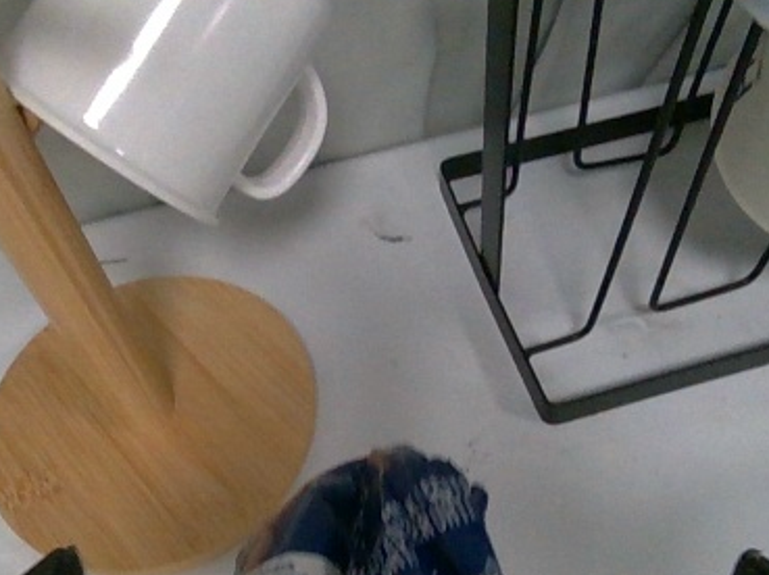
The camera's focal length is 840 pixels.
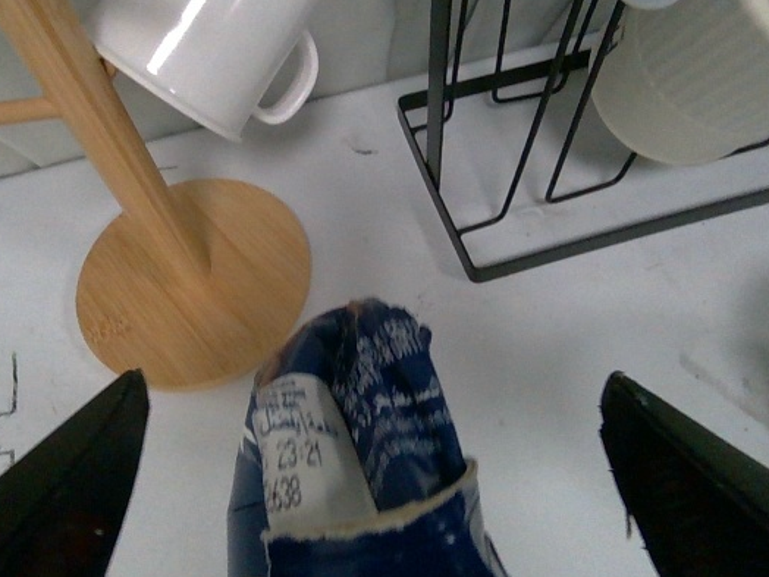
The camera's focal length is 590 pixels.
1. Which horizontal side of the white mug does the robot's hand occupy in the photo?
Right.
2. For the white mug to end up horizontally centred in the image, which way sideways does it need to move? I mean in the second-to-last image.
Right.
